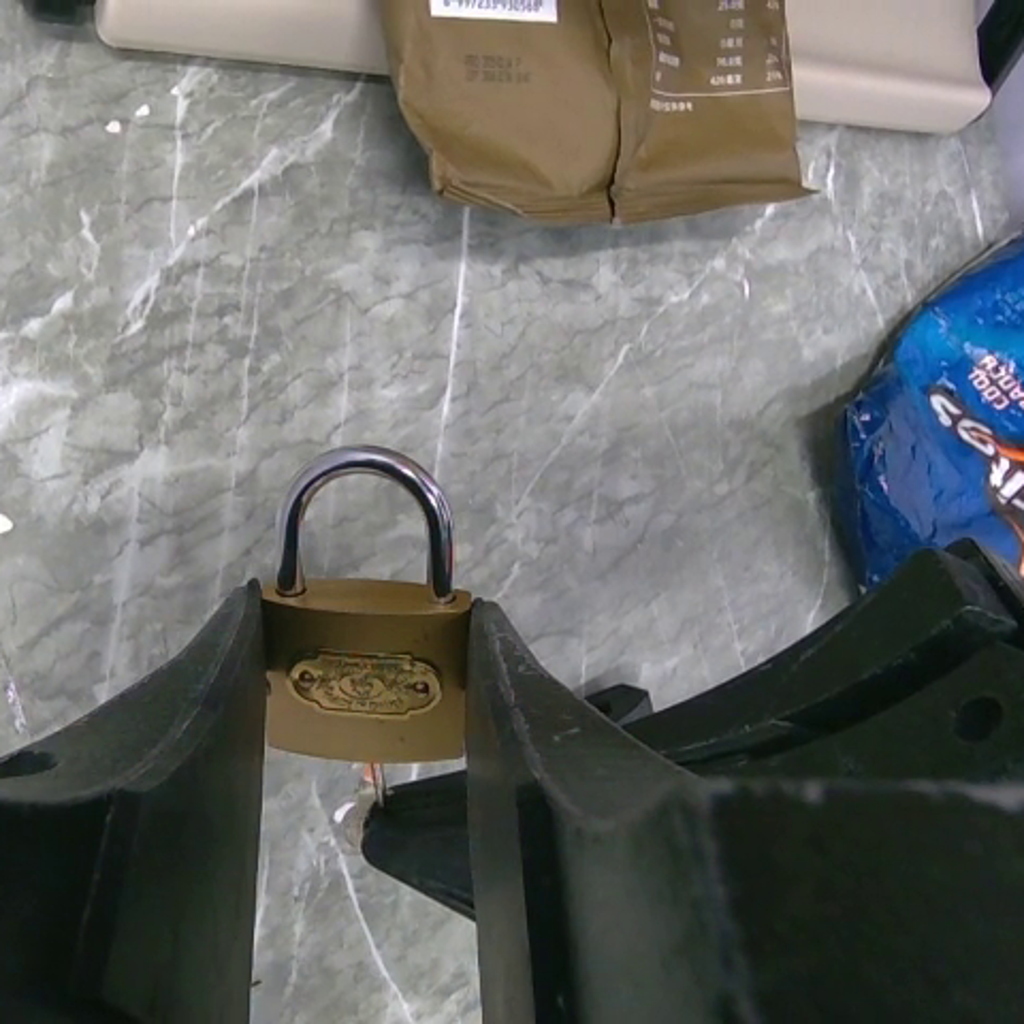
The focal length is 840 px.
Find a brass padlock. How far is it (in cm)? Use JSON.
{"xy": [365, 656], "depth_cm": 14.2}
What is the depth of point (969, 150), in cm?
48.8
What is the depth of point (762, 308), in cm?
39.1
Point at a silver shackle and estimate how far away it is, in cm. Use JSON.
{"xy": [370, 459], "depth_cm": 13.5}
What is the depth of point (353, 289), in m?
0.284
